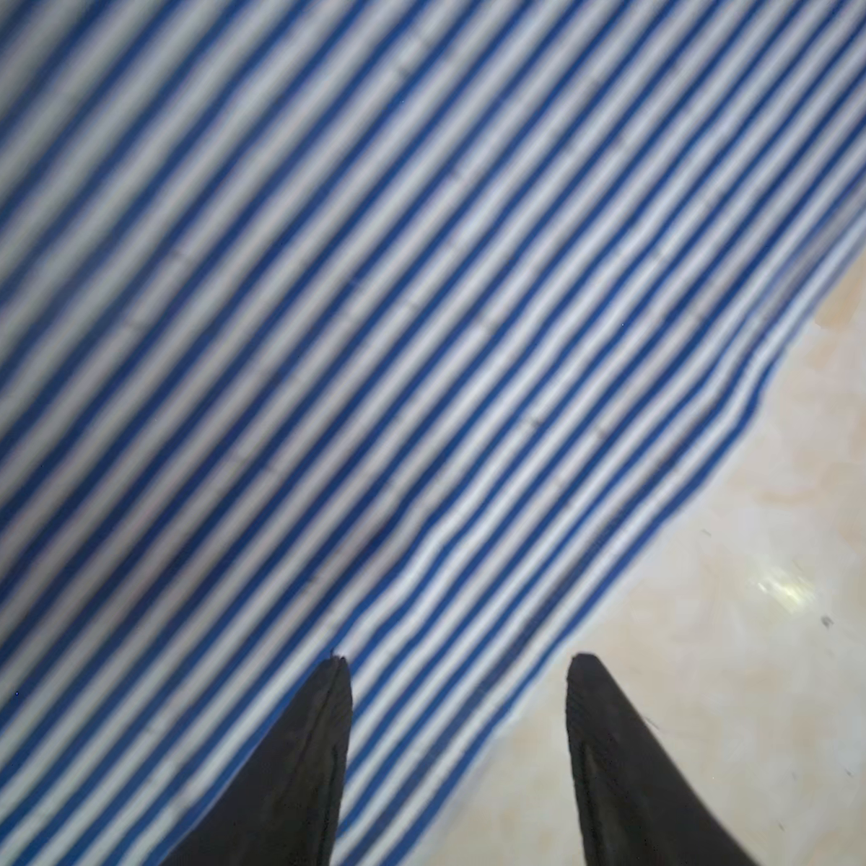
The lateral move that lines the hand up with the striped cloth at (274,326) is 4.3 cm to the left.
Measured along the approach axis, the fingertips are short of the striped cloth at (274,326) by 5.8 cm.
